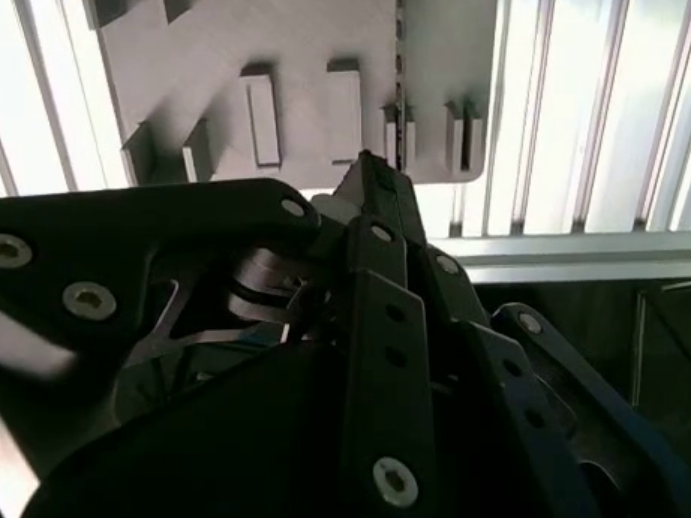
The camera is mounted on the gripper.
* **farther from camera (pixel <493, 273> vs pixel <480, 72>):** pixel <493, 273>
* **pixel <474, 297> camera range:** 12.6 centimeters
* **pixel <140, 228> depth (from camera):** 9.2 centimeters
